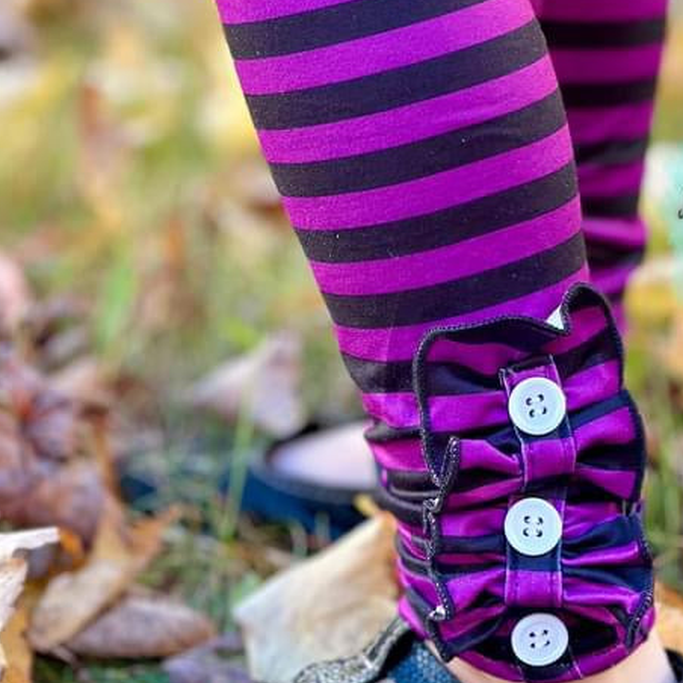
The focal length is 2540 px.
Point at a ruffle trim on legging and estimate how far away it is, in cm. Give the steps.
Location: (528, 497)
Edges: (528, 319), (531, 682)
Span in the image = √((531 - 528)² + (682 - 319)²) = 363 px
True span ≈ 8.2 cm
Depth = focal length × true span / span in the image = 2540 × 8.2 / 363 = 57.4 cm
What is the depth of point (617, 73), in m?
0.69
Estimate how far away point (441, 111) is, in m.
0.55
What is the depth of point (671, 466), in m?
0.76
